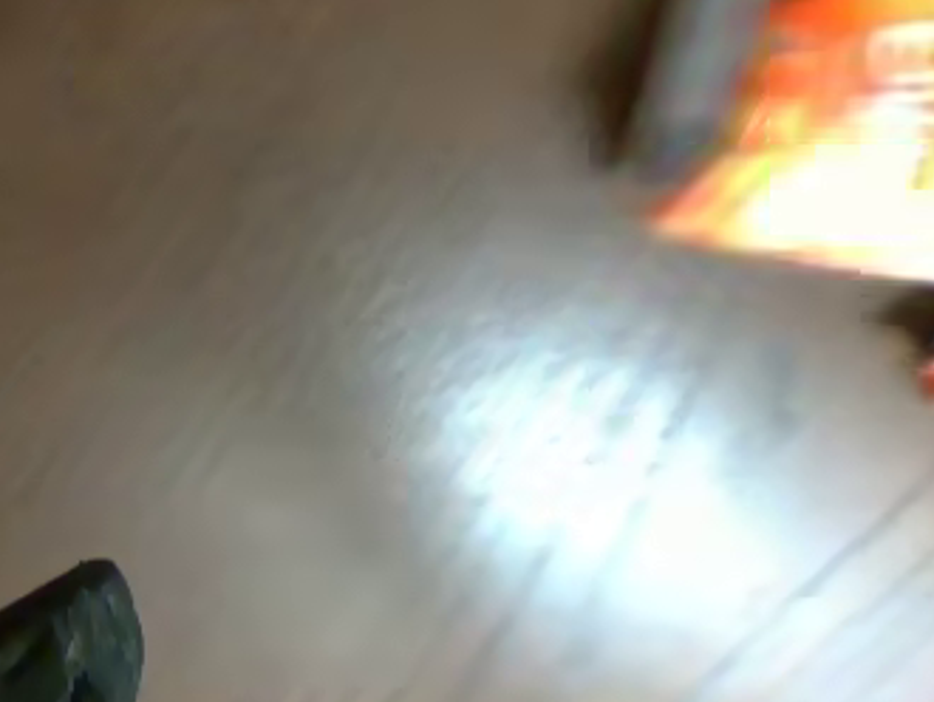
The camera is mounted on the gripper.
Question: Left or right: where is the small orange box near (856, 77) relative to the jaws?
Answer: Right.

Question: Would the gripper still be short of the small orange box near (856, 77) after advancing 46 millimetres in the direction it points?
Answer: Yes.

